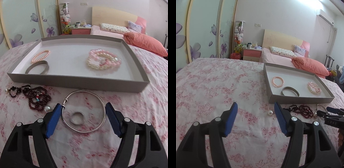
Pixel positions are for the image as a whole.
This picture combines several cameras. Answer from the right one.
The z-distance from the camera to the pink floral cloth at [211, 90] is 20.9 cm.
The z-distance from the camera to the point at [290, 68] is 37.9 cm.
The z-distance from the camera to the pink nightstand at [252, 53] is 188.4 cm.
The z-distance from the camera to the shallow grey tray at [295, 100] is 21.1 cm.
